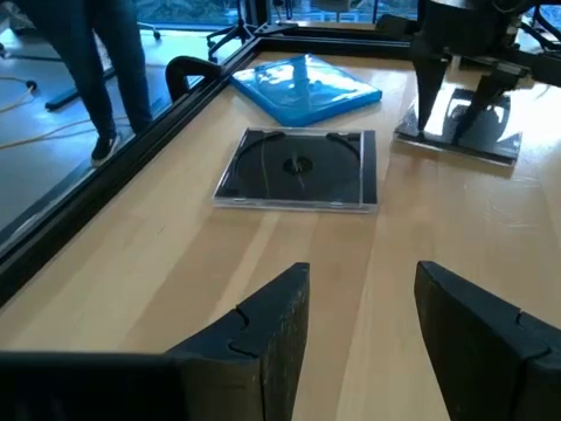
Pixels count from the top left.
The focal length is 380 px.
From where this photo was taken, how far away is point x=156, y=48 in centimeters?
335.8 cm.
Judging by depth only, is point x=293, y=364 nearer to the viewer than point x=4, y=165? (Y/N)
Y.
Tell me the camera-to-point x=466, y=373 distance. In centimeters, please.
7.0 cm.
